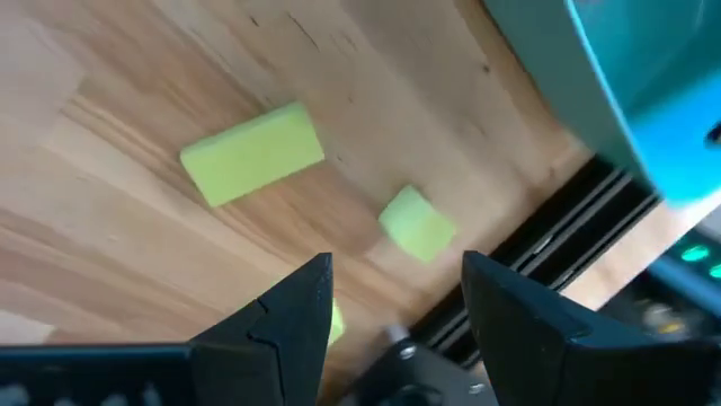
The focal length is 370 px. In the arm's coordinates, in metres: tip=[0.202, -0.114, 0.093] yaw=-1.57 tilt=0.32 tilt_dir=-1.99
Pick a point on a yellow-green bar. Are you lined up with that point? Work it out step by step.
Yellow-green bar: pixel (252, 152)
Going straight down, the gripper lands at: (326, 145)
Error right in the image: about -0.040 m
Error up in the image: about 0.008 m
Image right, in the arm's axes = (cos(yaw), sin(yaw)) = (cos(-1.57), sin(-1.57)) = (0.001, -1.000)
Image up, in the arm's axes = (-sin(yaw), cos(yaw)) = (1.000, 0.001)
Move = error right * image right + error up * image up = -0.040 * (0.001, -1.000) + 0.008 * (1.000, 0.001) = (0.008, 0.040) m
Target = tip + move = (0.202, -0.114) + (0.008, 0.040) = (0.210, -0.074) m
Distance to move = sqrt(0.008^2 + 0.040^2) = 0.041 m
Lined up (within 0.02 m)? 0.041 >= 0.02, so no
